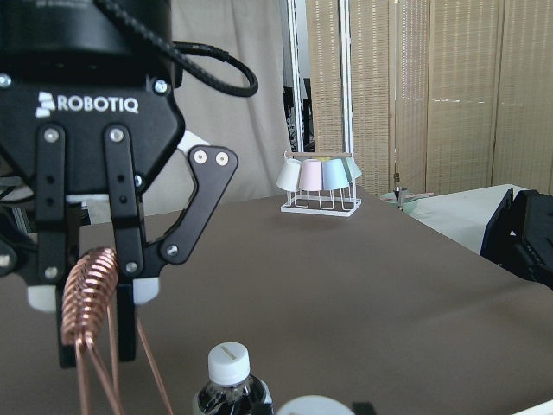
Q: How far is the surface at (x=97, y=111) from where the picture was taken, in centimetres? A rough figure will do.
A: About 18 centimetres.
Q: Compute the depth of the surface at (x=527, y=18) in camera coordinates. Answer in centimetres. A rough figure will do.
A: That's 205 centimetres.
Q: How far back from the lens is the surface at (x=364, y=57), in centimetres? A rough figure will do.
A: Approximately 180 centimetres.
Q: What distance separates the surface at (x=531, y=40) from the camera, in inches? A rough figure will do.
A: I'd say 82 inches.
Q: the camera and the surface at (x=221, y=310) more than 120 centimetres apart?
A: No.
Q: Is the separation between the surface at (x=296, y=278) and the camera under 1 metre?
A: Yes.
